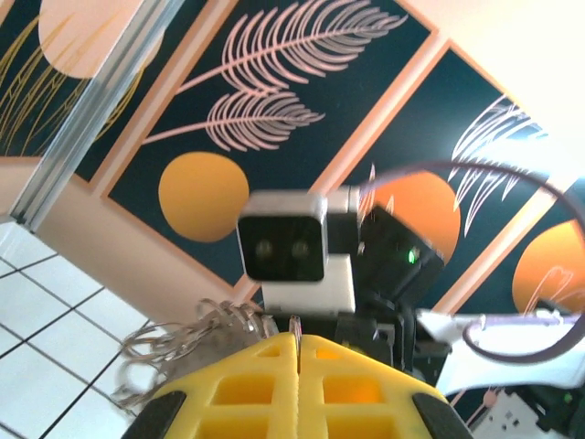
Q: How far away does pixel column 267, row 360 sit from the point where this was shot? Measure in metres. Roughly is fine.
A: 0.08m.
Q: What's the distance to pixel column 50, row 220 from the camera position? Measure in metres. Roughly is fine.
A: 0.72m.
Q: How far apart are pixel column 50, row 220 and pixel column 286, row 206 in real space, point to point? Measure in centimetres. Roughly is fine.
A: 73cm.
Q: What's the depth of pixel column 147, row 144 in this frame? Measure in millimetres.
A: 692mm.
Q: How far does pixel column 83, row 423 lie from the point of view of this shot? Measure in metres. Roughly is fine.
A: 0.42m.
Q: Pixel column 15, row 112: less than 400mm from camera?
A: No.
